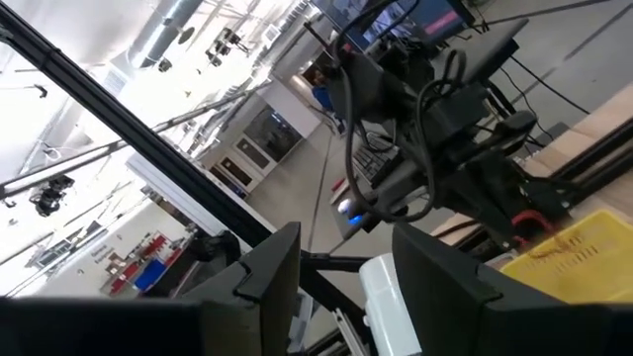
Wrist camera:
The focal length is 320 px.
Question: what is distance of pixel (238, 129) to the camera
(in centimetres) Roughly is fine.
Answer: 538 centimetres.

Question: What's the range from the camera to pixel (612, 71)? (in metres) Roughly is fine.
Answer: 1.96 metres.

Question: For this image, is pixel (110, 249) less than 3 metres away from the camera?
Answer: No.

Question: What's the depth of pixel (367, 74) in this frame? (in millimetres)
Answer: 313 millimetres.

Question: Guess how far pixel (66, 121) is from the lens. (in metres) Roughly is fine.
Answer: 3.47 metres.

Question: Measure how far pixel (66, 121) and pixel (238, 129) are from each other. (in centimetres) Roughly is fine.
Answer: 239 centimetres.

